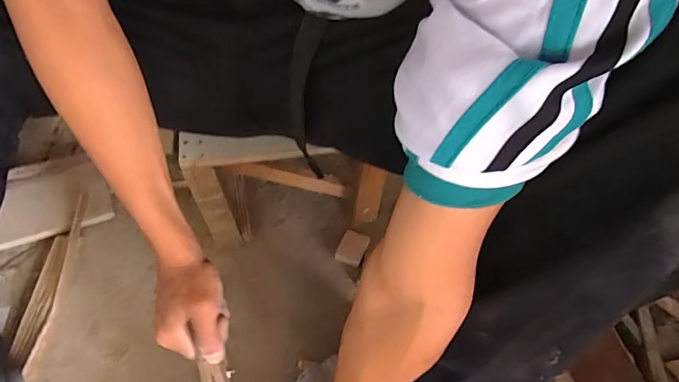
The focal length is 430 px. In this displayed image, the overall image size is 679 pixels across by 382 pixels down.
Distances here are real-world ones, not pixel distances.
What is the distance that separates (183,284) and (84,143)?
151 mm

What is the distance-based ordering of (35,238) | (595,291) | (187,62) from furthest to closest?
1. (35,238)
2. (187,62)
3. (595,291)

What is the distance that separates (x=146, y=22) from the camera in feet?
1.432

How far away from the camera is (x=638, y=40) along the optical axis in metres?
0.179

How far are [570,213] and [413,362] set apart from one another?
15.7 centimetres

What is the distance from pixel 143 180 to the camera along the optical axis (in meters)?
0.394

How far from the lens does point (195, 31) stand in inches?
17.13

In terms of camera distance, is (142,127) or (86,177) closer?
(142,127)

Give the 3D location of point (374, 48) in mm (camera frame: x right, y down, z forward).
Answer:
(28, -115, 346)

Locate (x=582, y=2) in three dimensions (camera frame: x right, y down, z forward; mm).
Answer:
(97, -75, 171)

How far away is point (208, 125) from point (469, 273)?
1.064ft

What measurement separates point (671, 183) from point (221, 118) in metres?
0.398

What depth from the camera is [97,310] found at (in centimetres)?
64.9

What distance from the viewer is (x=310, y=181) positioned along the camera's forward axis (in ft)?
2.304

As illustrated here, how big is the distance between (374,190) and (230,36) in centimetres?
35.4

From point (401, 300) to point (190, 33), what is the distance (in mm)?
336

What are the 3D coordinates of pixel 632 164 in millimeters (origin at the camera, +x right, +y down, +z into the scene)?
(160, -14, 234)

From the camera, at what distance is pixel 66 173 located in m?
0.727

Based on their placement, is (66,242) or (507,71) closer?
(507,71)

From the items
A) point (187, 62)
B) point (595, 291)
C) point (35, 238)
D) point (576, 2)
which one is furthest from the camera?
point (35, 238)

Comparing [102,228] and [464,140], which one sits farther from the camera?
[102,228]

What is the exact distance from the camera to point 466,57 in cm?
20.1

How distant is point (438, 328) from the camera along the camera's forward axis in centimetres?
30.1
